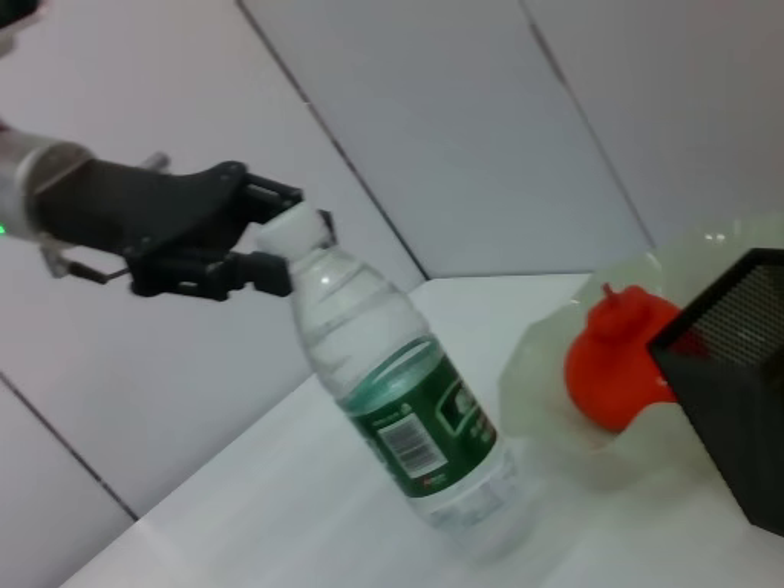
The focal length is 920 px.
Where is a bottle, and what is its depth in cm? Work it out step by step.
Pixel: (375, 356)
Edge pixels: (276, 218), (514, 544)
Span in pixels = √((514 − 276)² + (544 − 218)²) = 404 px
Actual span ≈ 22.7 cm
Depth = focal length × actual span ÷ span in pixels = 920 × 22.7 ÷ 404 = 51.7 cm
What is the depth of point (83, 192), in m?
0.493
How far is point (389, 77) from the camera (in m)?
0.837
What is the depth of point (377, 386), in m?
0.473
